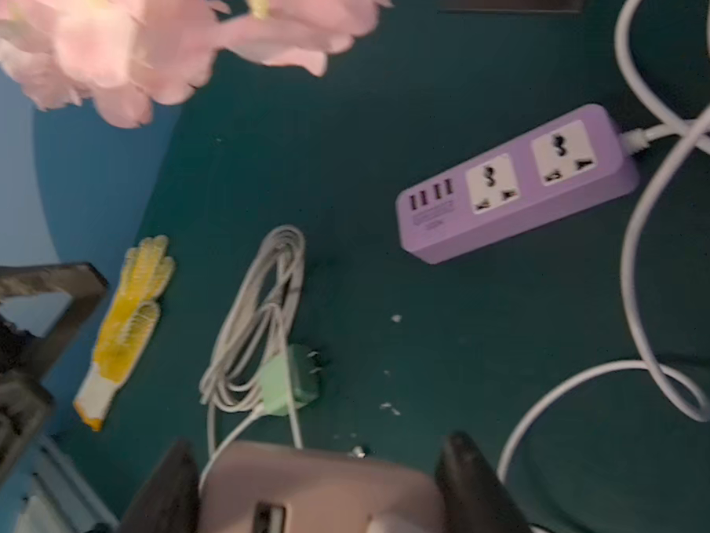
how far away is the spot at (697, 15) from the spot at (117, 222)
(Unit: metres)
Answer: 0.75 metres
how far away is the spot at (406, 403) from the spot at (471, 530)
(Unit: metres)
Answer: 0.34 metres
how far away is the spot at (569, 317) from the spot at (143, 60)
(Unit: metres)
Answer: 0.30 metres
